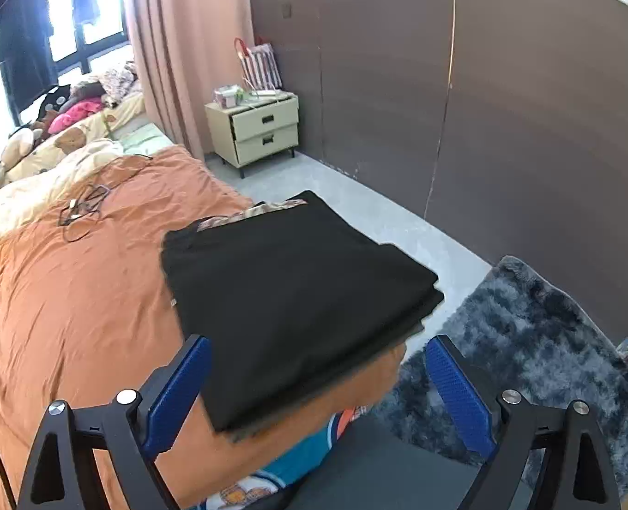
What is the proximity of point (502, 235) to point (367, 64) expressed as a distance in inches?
40.26

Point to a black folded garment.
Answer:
(295, 290)

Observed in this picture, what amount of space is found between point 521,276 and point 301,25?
5.682 feet

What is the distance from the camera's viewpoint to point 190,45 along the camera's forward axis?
138.1 centimetres

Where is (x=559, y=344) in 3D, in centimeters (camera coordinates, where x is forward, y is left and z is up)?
(73.7, -91.2, -32.9)

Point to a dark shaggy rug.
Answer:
(535, 345)

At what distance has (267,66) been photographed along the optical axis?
1.60 meters

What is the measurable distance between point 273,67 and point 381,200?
115.9 centimetres

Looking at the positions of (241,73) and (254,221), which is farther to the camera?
(241,73)

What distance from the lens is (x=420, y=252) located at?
1.17 meters

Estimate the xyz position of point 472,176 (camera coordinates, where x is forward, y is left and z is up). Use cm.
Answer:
(107.1, -67.8, 34.3)

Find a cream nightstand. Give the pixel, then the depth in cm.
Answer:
[260,128], 156.1 cm

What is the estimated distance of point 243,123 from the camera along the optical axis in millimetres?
1470

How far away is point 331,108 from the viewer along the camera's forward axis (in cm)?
148.2

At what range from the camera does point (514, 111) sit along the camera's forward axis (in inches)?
30.63

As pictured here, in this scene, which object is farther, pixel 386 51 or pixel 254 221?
pixel 386 51

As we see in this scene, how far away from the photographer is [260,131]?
1572mm

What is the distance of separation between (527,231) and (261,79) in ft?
5.92

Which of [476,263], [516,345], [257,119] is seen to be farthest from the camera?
[257,119]

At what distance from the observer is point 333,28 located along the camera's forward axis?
1.15 m
